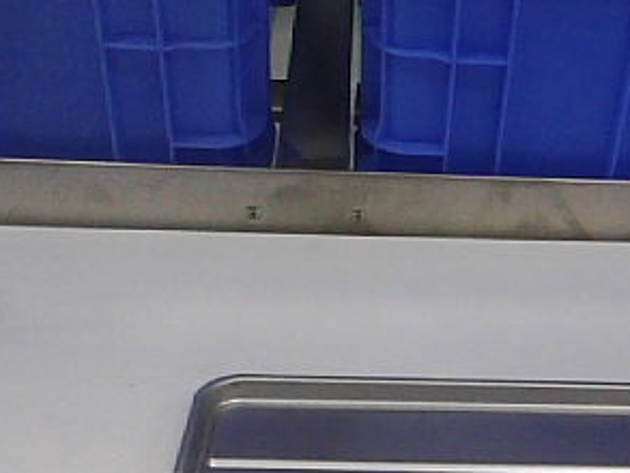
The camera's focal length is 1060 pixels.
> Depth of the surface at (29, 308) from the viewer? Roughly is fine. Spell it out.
fifty-one centimetres
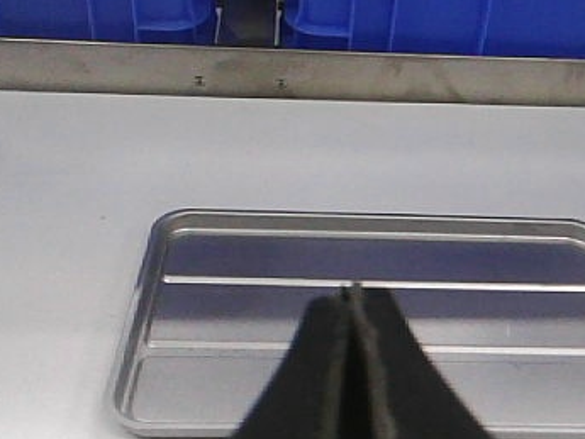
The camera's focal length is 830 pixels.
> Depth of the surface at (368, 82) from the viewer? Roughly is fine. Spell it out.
fifty-eight centimetres
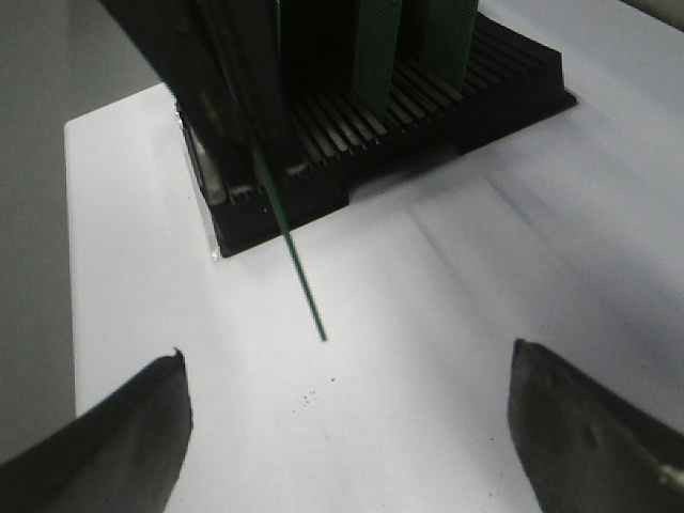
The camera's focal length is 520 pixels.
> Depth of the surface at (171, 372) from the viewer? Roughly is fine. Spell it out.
ten centimetres
